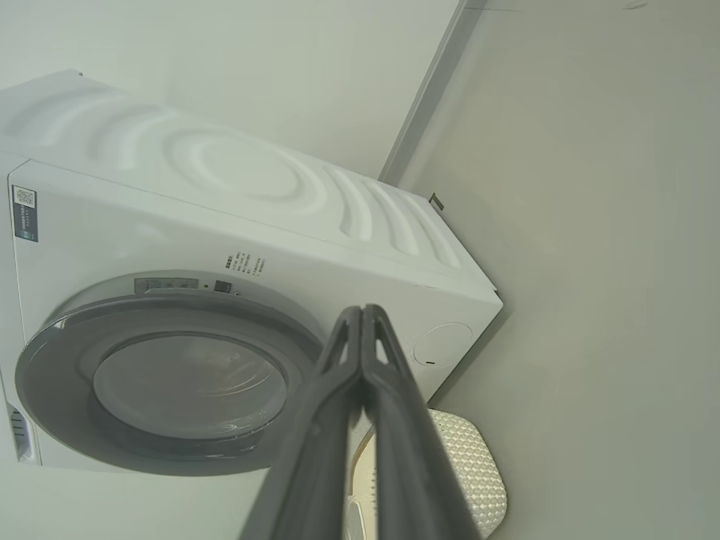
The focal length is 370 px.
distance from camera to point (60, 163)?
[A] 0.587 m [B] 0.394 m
B

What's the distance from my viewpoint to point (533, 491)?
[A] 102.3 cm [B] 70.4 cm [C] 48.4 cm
C

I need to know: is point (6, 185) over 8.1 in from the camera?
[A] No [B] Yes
B

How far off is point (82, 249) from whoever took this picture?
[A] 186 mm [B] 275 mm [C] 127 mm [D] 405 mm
D

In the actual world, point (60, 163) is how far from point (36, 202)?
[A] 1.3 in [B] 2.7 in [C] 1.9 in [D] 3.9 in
C

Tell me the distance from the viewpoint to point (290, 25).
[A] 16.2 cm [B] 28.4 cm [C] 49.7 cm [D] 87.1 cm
D

